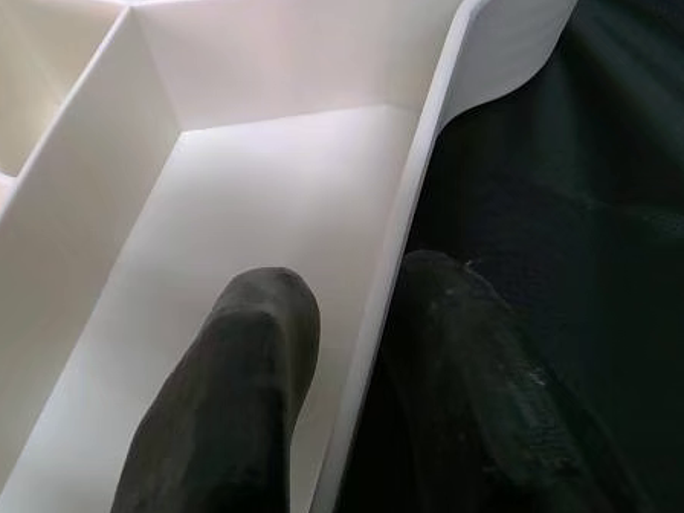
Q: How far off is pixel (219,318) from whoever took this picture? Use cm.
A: Around 7.5 cm
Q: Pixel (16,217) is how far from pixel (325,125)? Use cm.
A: Around 7.4 cm
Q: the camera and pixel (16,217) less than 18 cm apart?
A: Yes
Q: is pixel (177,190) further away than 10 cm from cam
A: Yes
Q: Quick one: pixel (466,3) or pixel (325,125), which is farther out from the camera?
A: Pixel (325,125)
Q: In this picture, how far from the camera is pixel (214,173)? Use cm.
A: Around 14.8 cm
